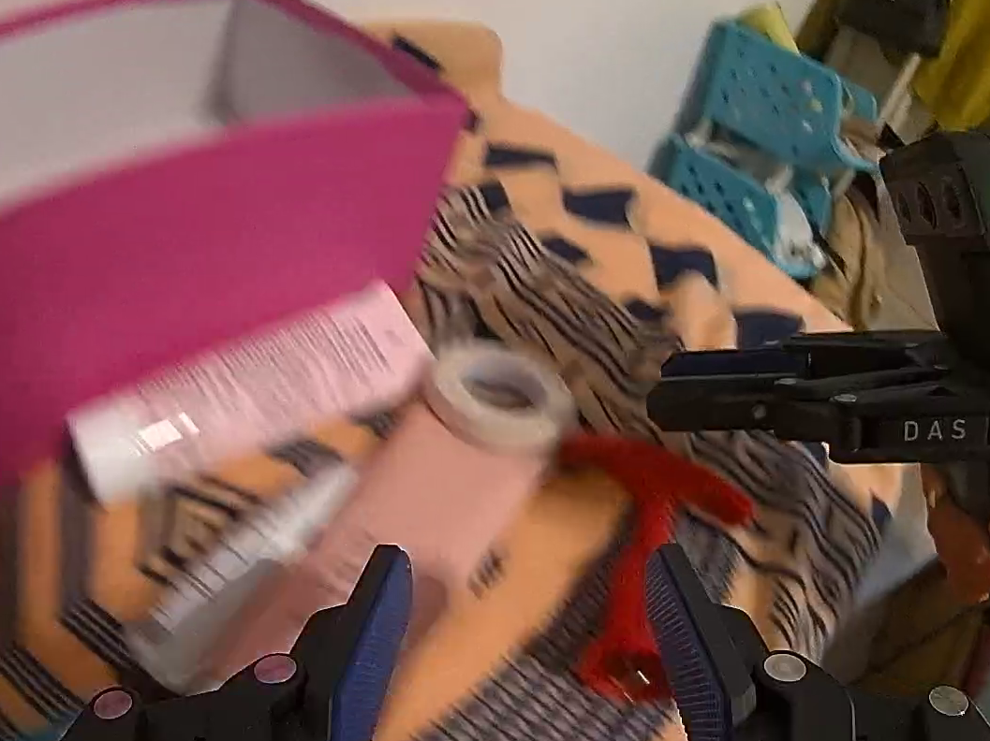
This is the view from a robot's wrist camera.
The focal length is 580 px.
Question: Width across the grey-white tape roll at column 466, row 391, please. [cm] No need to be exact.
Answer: 6cm

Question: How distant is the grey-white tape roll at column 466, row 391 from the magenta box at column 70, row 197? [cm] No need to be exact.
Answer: 15cm

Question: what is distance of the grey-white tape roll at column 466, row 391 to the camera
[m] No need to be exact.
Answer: 0.22m

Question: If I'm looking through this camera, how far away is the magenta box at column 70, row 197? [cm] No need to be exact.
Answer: 11cm

